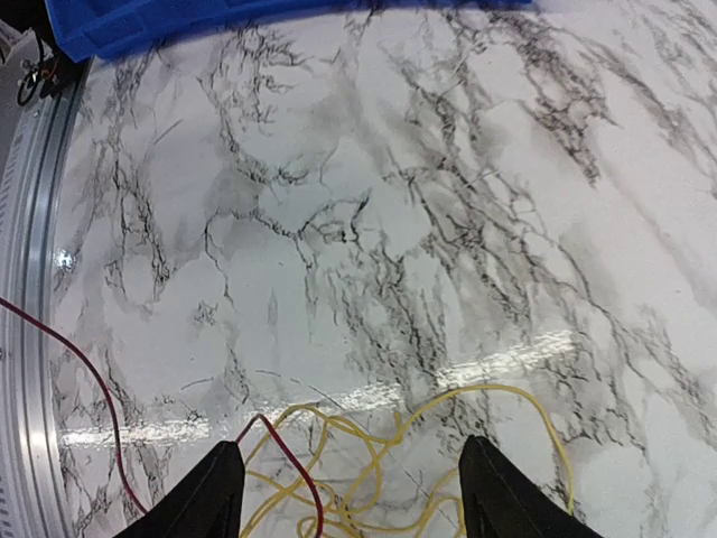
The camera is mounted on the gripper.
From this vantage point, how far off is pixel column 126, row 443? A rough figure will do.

192 millimetres

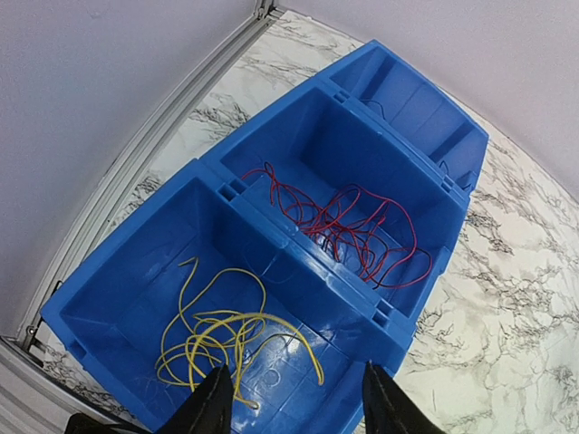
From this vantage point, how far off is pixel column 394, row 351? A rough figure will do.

203 millimetres

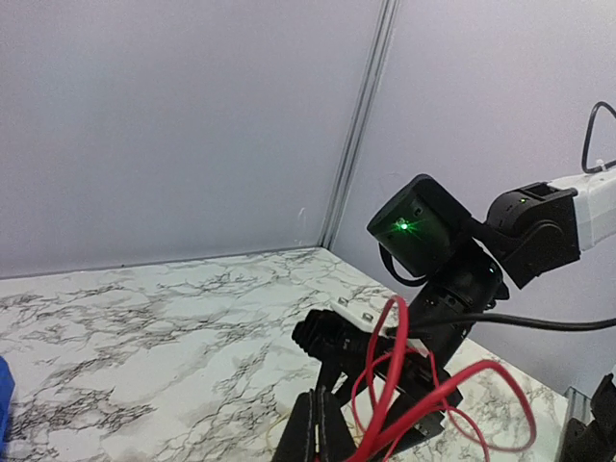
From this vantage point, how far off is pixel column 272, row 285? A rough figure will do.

619 millimetres

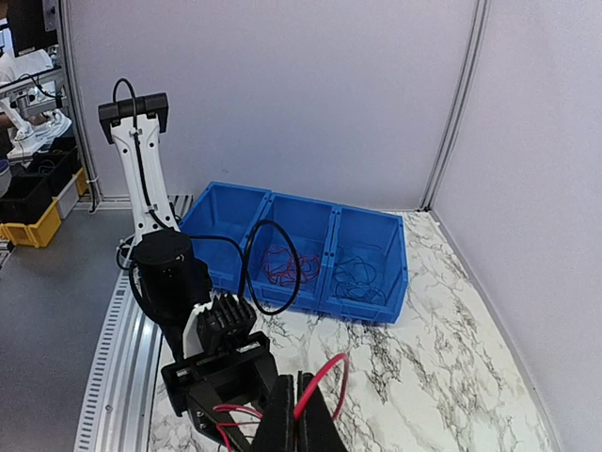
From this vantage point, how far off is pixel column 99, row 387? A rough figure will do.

440 millimetres

